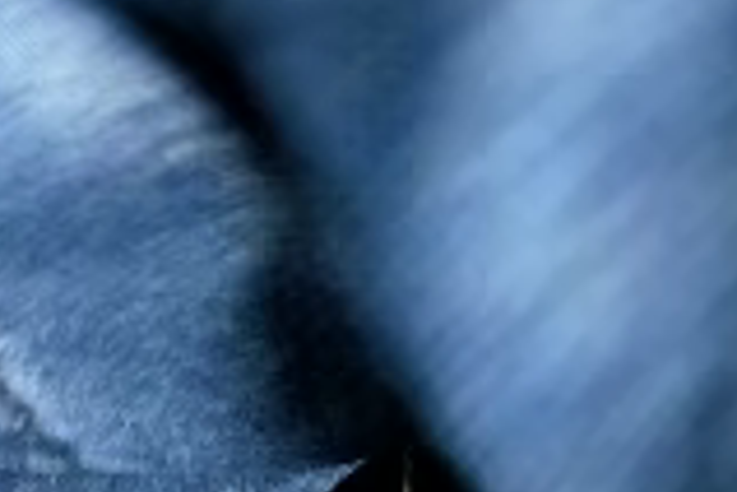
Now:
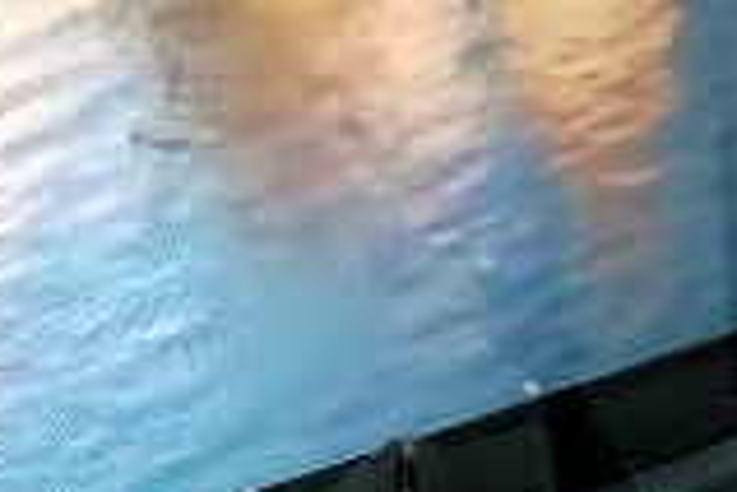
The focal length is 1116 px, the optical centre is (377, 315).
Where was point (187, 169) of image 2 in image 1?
out of view
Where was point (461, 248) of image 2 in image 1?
out of view
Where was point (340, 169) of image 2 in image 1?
out of view
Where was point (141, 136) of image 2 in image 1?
out of view
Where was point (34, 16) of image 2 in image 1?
out of view
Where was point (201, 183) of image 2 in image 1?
out of view
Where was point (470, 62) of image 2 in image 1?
out of view
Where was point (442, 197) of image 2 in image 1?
out of view
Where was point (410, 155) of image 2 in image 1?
out of view
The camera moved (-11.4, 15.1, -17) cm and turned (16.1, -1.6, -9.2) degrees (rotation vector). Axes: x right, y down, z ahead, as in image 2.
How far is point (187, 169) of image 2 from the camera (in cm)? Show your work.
In image 1: out of view, so can't triangulate
Depth by eye ≈ 27.2 cm
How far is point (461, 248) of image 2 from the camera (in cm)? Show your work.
In image 1: out of view, so can't triangulate
Depth by eye ≈ 30.9 cm
